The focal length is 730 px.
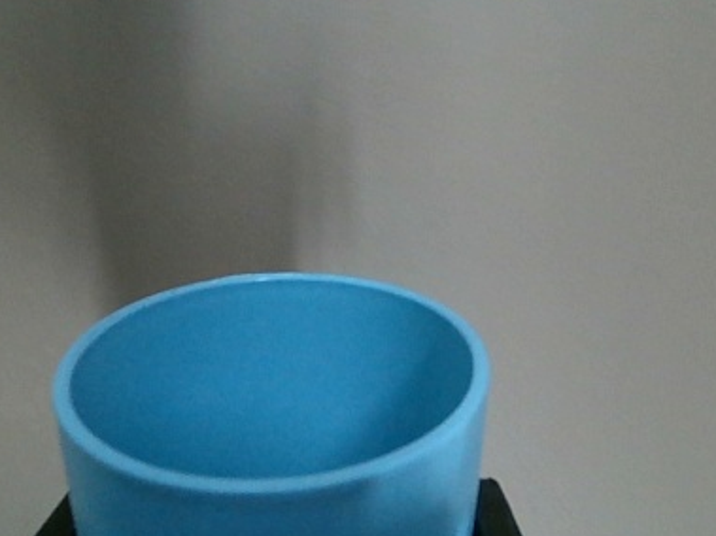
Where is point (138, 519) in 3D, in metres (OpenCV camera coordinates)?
(-0.031, 0.036, 0.104)

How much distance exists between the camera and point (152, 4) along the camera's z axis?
0.793 feet

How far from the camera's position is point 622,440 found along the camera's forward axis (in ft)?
0.949

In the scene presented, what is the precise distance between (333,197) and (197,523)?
6.68 inches

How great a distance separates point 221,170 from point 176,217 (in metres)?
0.023

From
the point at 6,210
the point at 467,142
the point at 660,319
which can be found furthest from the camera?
the point at 660,319

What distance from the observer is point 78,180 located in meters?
0.243

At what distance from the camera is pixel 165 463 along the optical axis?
0.517 feet

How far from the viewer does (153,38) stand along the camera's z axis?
24.3 centimetres

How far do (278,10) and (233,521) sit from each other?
0.635 ft

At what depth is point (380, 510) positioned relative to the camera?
10.7 cm

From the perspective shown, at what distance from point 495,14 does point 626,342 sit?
133mm

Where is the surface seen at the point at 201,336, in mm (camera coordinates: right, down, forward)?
(-35, 15, 162)

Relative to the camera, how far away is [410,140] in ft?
0.854

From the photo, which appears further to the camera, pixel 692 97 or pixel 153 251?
pixel 692 97

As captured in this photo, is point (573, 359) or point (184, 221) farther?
point (573, 359)

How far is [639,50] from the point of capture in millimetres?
269

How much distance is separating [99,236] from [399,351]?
0.131 metres

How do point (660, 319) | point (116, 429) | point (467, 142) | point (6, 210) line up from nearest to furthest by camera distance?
point (116, 429) < point (6, 210) < point (467, 142) < point (660, 319)

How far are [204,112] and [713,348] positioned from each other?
0.213 metres

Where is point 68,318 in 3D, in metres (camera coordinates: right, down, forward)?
(-0.099, 0.017, 0.248)

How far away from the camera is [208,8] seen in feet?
0.803

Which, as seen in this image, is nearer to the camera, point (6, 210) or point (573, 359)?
point (6, 210)
